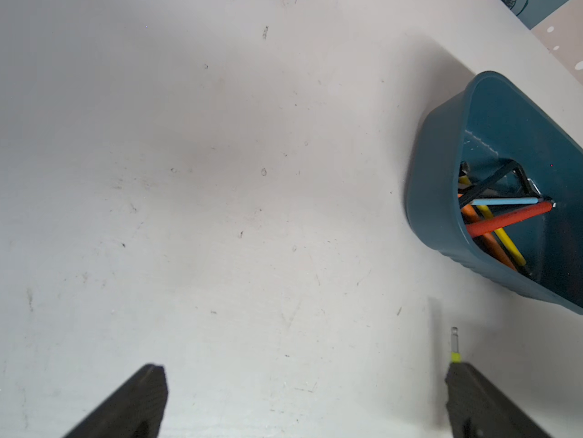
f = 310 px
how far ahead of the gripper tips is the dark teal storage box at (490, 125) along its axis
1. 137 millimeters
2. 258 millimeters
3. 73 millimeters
2
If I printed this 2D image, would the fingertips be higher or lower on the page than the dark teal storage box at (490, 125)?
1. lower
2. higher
1
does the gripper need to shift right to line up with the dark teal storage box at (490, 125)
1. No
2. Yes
2
